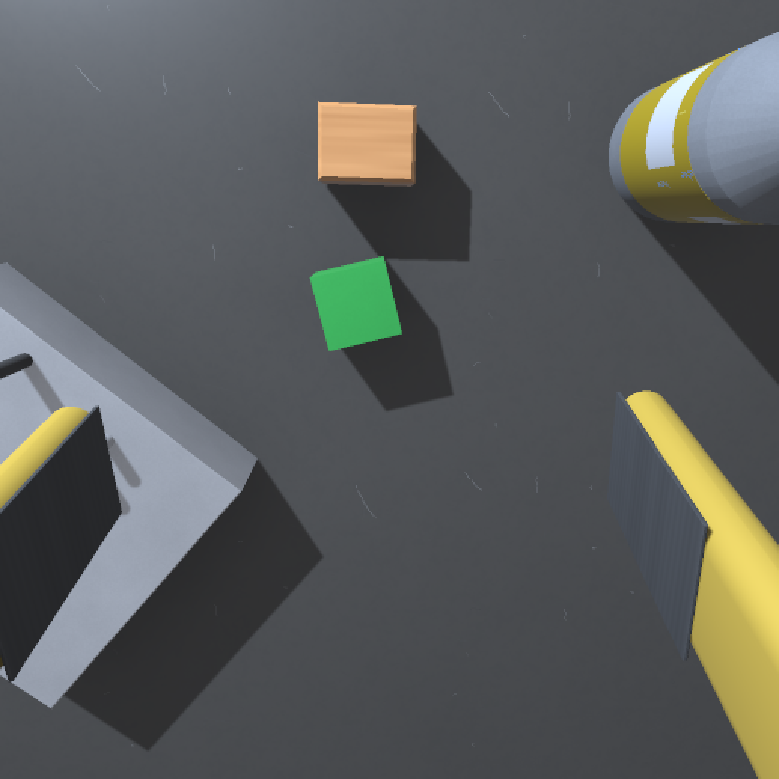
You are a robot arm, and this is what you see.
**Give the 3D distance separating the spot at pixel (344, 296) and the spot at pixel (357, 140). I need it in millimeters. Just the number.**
59

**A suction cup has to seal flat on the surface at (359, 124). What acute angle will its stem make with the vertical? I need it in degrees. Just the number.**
0

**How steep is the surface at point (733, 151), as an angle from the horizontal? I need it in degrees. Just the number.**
59

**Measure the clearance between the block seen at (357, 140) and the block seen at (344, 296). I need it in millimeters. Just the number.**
29

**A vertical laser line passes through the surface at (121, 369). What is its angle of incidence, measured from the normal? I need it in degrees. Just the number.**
90

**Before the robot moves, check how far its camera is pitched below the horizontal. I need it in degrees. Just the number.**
76

